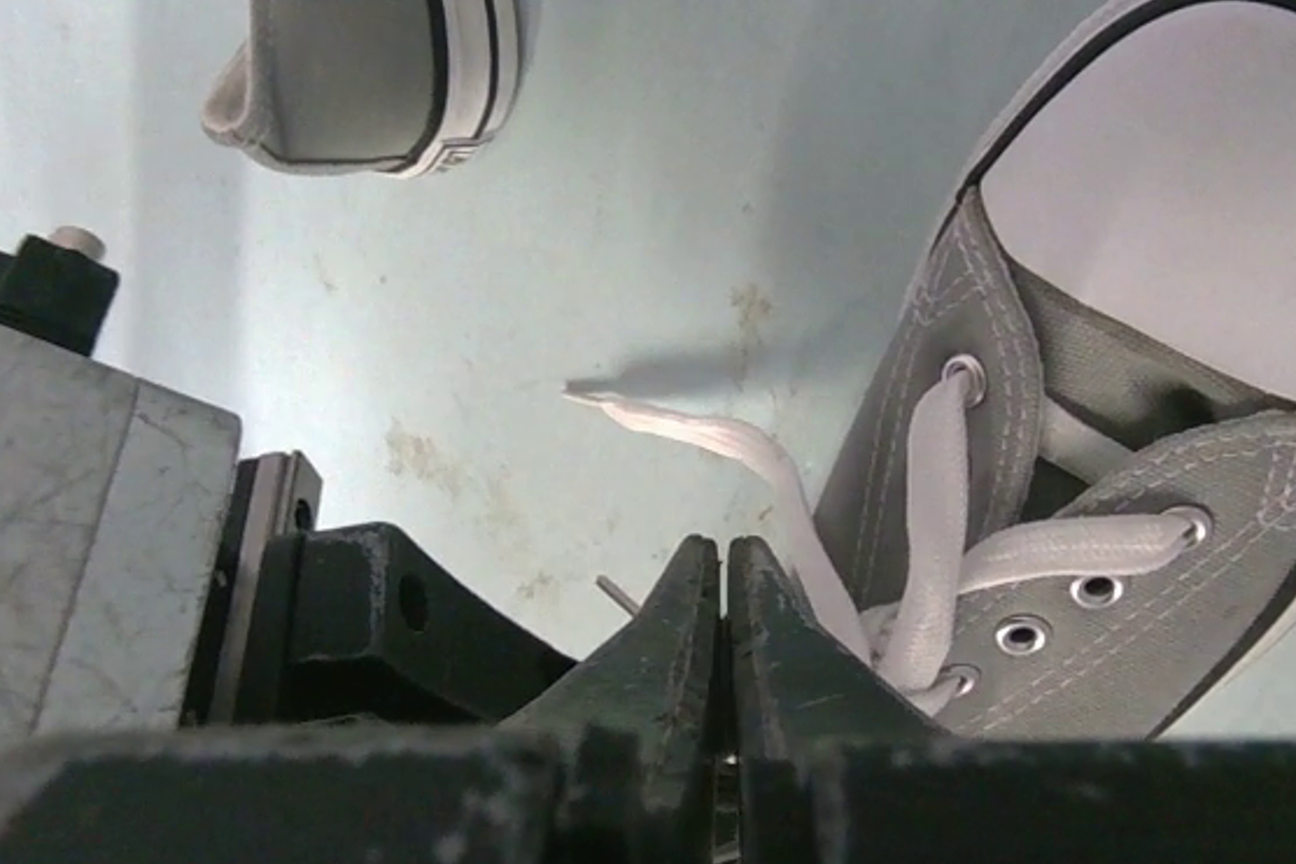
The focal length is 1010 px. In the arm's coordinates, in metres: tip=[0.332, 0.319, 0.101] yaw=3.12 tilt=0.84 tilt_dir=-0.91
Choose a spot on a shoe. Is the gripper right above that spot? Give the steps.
Shoe: pixel (1159, 411)
Where the gripper would land: (880, 469)
Error right in the image ≈ 0.049 m
Error up in the image ≈ 0.018 m
Image right, in the arm's axes = (cos(yaw), sin(yaw)) = (cos(3.12), sin(3.12)) = (-1.000, 0.022)
Image up, in the arm's axes = (-sin(yaw), cos(yaw)) = (-0.022, -1.000)
Move = error right × image right + error up × image up = 0.049 × (-1.000, 0.022) + 0.018 × (-0.022, -1.000) = (-0.049, -0.017) m
Target = tip + move = (0.332, 0.319) + (-0.049, -0.017) = (0.283, 0.302) m
Distance to move = √((-0.049)² + (-0.017)²) = 0.052 m
Lined up (within 0.02 m)? 0.052 ≥ 0.02, so no
